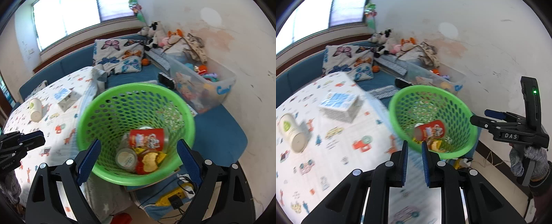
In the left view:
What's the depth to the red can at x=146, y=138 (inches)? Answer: 12 in or so.
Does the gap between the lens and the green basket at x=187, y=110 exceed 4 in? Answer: Yep.
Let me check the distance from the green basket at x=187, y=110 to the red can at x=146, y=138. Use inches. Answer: Close to 6 in.
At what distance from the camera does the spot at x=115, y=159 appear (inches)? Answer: Approximately 14 in.
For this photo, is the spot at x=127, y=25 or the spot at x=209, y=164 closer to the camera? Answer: It looks like the spot at x=209, y=164 is nearer.
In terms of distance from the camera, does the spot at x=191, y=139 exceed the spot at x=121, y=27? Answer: Nope.
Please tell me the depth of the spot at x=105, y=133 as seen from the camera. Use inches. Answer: I'd say 13 in.
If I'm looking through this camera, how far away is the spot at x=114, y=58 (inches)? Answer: 41 in from the camera.
